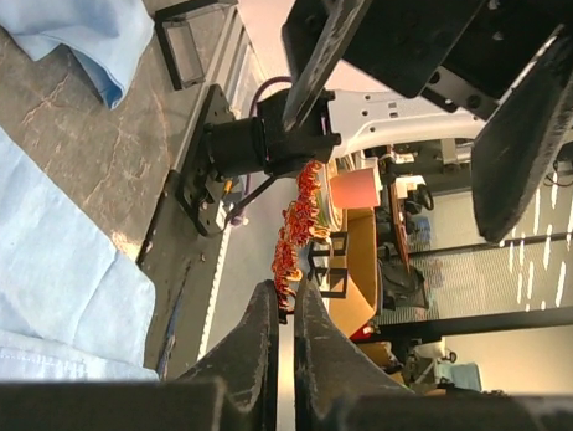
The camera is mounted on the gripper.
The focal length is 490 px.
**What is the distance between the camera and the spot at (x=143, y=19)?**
16.3 inches.

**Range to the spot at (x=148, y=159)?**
17.7 inches.

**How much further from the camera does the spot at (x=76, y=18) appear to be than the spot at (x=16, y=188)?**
2.4 inches.

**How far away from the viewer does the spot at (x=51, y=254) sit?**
12.3 inches.

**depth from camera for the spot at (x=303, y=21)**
7.2 inches.

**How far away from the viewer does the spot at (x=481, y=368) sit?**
163.5 inches.

